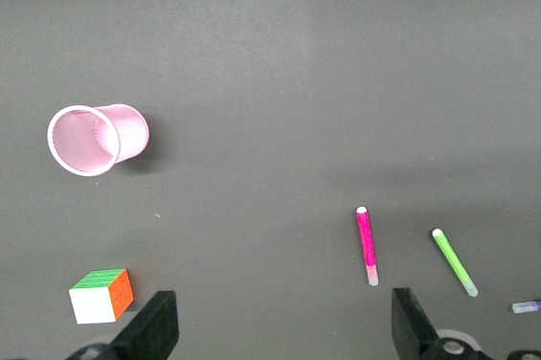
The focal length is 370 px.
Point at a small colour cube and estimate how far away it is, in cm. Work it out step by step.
Pixel: (101, 295)
Edges: (96, 271), (108, 321)
Size in the image = sqrt((108 - 96)^2 + (321 - 271)^2) = 51 px
Actual size: about 8.4 cm
Depth = focal length * actual size / size in the image = 370 * 8.4 / 51 = 60.9 cm
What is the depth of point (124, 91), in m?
0.544
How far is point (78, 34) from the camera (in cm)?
52.6
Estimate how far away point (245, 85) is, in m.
0.538
